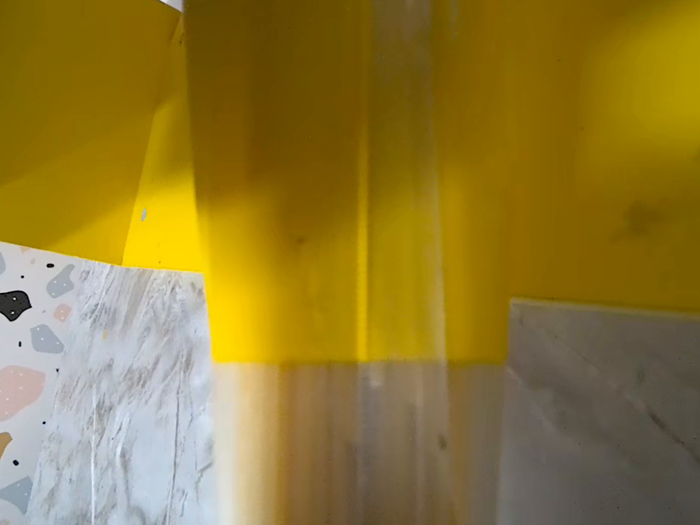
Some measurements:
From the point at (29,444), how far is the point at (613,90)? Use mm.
about 680 mm
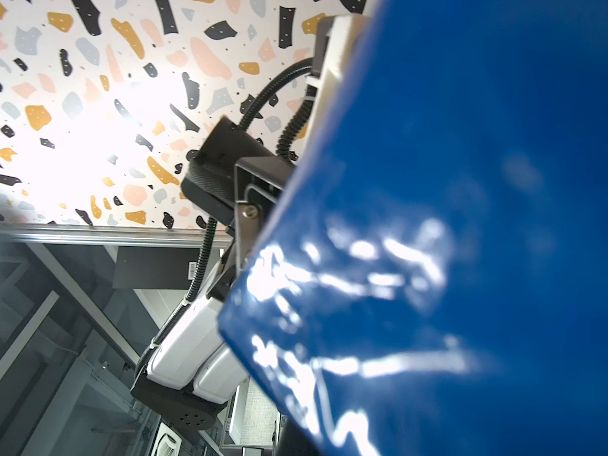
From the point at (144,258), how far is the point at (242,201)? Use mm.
about 848 mm
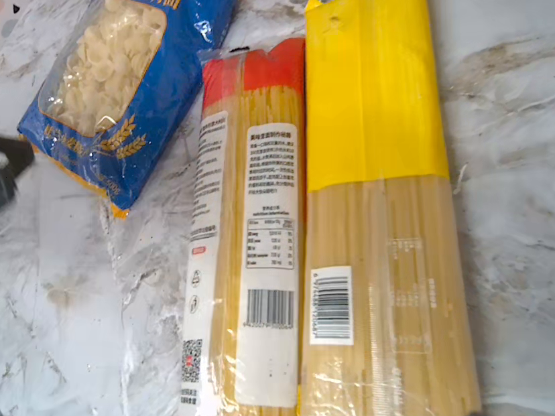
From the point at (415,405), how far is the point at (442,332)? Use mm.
about 35 mm
